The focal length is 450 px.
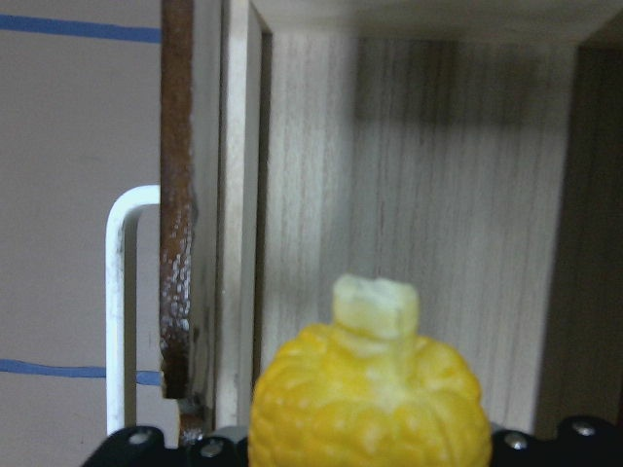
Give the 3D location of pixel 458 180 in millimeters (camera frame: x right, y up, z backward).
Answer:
(64, 25, -202)

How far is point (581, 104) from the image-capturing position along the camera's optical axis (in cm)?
19.8

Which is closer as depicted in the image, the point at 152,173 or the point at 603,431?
the point at 603,431

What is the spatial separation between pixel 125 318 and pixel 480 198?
0.159 m

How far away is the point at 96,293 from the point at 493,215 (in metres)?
0.271

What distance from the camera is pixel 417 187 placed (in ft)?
0.663

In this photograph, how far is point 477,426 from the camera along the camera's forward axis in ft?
0.370

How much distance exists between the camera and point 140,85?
12.22 inches

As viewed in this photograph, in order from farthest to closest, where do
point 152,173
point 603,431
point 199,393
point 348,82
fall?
point 152,173, point 348,82, point 199,393, point 603,431

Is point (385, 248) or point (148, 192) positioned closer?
point (148, 192)

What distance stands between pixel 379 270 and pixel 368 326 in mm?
77

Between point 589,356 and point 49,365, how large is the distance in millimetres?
346

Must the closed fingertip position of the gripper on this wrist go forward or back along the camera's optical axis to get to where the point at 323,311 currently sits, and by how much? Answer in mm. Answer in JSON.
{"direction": "forward", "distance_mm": 47}

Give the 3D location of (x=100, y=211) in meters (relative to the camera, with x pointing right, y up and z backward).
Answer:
(-0.151, 0.017, -0.319)

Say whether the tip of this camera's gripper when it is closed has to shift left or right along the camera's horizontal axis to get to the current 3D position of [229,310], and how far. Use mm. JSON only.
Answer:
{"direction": "left", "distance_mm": 44}

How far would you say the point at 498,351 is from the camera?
0.694 ft

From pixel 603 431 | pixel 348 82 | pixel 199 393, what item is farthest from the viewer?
pixel 348 82

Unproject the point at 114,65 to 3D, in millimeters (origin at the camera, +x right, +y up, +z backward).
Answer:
(-137, 116, -308)

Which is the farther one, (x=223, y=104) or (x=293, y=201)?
(x=293, y=201)

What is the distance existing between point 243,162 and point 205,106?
0.027m

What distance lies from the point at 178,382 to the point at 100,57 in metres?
0.258

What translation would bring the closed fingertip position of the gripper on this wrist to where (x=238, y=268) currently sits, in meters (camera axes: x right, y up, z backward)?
(-0.040, 0.045, -0.007)

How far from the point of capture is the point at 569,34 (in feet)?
0.587

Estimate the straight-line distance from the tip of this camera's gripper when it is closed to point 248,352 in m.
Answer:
0.053

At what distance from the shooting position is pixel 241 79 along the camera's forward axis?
15.6 centimetres

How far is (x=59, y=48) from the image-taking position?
12.04 inches

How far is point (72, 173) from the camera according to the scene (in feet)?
1.035
